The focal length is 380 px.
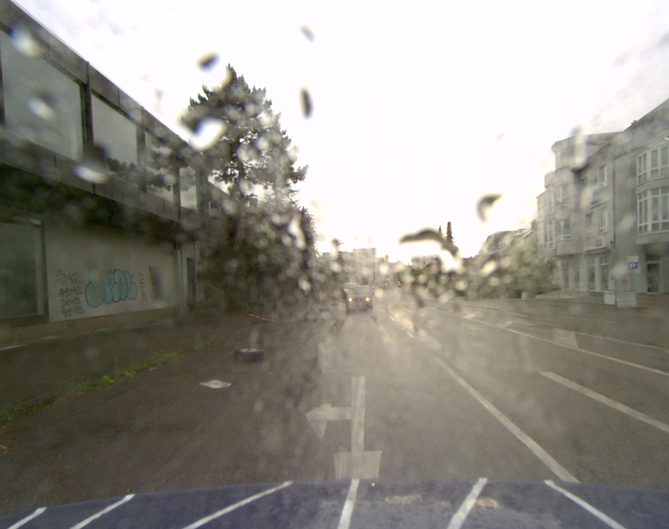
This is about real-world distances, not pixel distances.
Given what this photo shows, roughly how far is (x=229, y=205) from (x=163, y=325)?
1053 centimetres

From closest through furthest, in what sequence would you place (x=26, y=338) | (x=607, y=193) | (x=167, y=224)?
(x=26, y=338) < (x=167, y=224) < (x=607, y=193)

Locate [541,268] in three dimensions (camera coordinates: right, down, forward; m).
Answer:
(21.59, 0.46, 37.73)

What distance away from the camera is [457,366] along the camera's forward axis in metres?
7.42

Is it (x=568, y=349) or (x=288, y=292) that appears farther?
(x=288, y=292)

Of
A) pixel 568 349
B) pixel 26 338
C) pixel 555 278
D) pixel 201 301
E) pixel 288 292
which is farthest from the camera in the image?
pixel 555 278

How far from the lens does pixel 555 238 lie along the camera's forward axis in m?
30.8

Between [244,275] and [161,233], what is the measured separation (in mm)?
6521

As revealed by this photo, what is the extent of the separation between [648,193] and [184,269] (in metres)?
26.0

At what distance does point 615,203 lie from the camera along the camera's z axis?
23.1 m

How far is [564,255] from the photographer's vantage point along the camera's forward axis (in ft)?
101

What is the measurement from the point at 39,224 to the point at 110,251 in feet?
9.46

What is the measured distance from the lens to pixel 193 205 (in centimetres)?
1817

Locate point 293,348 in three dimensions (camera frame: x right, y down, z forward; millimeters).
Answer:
(-1073, 2348, 10414)

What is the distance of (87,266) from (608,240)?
2815 cm

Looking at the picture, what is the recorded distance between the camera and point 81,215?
10667 mm

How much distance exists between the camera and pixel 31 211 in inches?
410

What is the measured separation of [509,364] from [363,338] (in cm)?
531

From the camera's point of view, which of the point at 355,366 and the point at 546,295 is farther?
the point at 546,295

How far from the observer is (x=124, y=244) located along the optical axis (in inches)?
551

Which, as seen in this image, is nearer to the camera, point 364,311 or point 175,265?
point 175,265

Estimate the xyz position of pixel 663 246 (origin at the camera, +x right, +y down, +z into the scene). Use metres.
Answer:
(20.04, -1.04, 21.75)

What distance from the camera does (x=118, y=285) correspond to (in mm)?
13488
